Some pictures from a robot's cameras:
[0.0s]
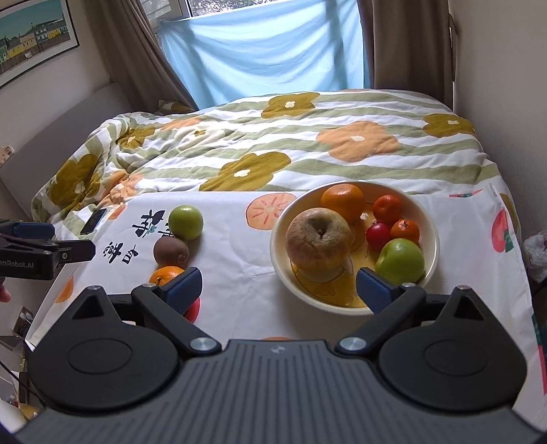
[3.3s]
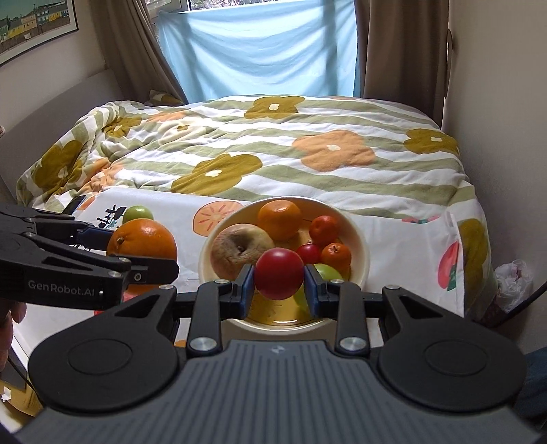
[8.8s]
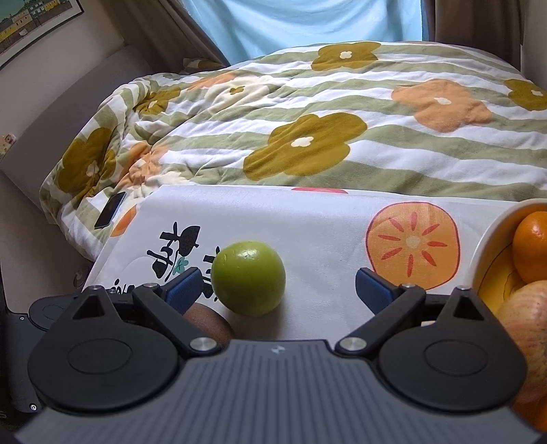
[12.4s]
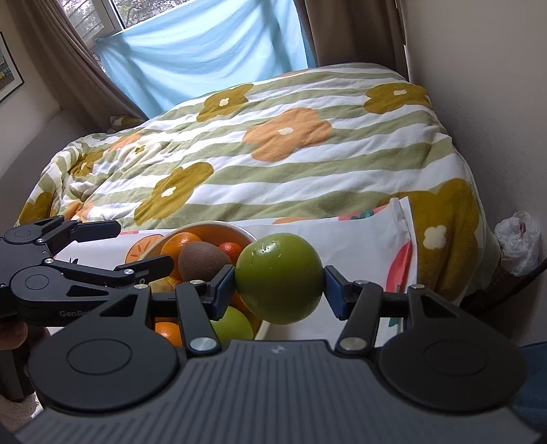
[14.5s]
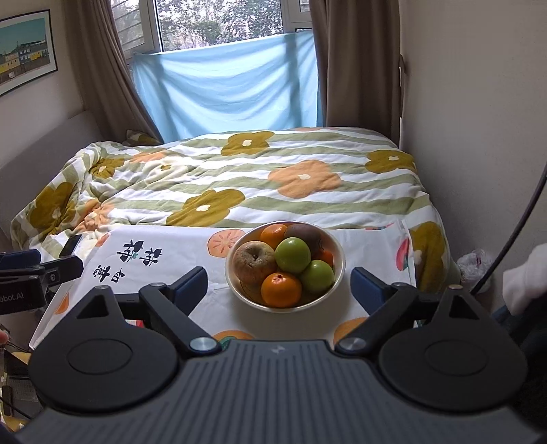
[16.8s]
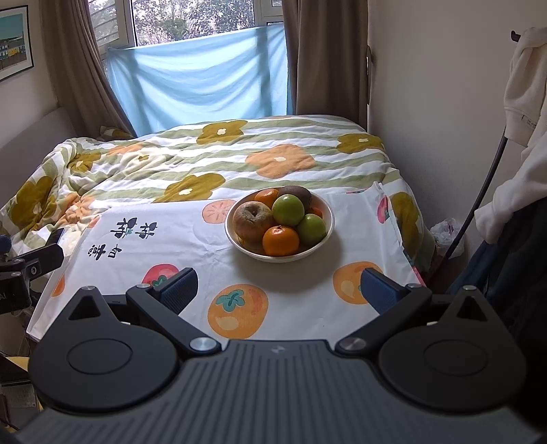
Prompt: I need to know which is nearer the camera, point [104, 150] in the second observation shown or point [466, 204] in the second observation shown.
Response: point [466, 204] in the second observation shown

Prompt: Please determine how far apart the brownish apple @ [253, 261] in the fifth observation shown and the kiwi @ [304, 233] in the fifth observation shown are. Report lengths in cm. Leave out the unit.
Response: 10.1

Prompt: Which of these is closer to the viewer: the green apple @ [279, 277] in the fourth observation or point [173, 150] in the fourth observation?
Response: green apple @ [279, 277] in the fourth observation

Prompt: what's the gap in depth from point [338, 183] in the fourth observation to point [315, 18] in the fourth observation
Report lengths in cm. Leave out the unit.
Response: 40.0

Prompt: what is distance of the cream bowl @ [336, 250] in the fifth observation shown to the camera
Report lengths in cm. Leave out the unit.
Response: 43.2

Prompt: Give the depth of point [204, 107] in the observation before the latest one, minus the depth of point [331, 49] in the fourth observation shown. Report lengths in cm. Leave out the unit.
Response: 55.0

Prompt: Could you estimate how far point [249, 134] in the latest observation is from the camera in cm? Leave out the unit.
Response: 129.5

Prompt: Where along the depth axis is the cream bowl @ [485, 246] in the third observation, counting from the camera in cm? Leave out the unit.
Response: 12.8

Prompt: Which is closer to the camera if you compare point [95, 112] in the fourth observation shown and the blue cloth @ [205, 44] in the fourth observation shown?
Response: blue cloth @ [205, 44] in the fourth observation shown

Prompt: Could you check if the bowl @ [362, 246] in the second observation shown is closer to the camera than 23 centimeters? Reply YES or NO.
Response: NO

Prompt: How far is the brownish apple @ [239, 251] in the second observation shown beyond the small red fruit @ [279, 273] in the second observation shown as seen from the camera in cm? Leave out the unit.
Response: 13.4

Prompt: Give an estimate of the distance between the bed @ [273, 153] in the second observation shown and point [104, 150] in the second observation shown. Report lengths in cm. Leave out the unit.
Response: 85.9

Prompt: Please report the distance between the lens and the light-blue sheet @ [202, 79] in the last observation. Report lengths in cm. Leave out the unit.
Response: 154.4

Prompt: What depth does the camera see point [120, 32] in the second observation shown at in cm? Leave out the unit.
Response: 121.2

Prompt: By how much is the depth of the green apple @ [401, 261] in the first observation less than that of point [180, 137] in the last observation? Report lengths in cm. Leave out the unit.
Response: 113.3

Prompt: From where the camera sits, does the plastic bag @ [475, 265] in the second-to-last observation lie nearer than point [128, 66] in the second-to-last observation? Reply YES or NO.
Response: YES

